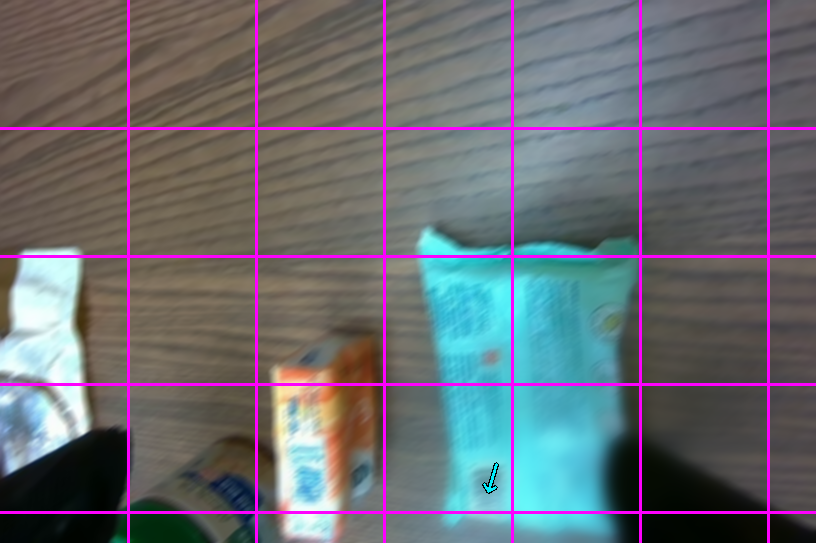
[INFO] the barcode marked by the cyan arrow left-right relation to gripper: right
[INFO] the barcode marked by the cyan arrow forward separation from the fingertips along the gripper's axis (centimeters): 7.3
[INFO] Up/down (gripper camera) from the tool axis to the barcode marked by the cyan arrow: down
